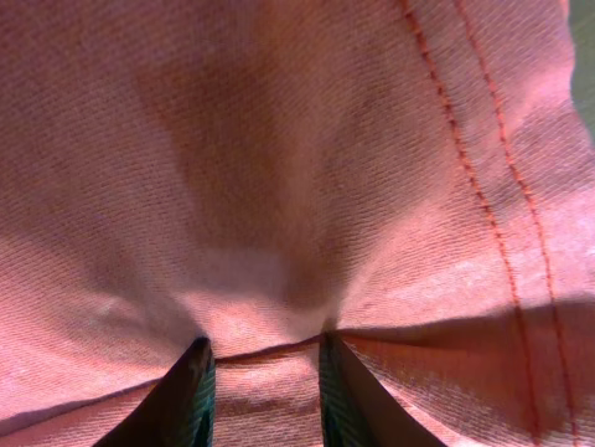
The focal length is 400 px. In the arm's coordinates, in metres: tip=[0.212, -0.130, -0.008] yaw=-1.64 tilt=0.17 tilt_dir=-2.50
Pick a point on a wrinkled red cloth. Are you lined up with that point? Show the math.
Wrinkled red cloth: at (255, 174)
Going straight down, the gripper lands at: (261, 358)
Error right in the image ≈ -0.001 m
Error up in the image ≈ 0.049 m
Image right, in the arm's axes = (cos(yaw), sin(yaw)) = (cos(-1.64), sin(-1.64)) = (-0.069, -0.998)
Image up, in the arm's axes = (-sin(yaw), cos(yaw)) = (0.998, -0.069)
Move = error right · image right + error up · image up = -0.001 · (-0.069, -0.998) + 0.049 · (0.998, -0.069) = (0.049, -0.002) m
Goal = tip + move = (0.212, -0.130) + (0.049, -0.002) = (0.261, -0.132) m
Distance to move = √(0.049² + (-0.002)²) = 0.049 m
Lined up (within 0.02 m)? 0.049 ≥ 0.02, so no
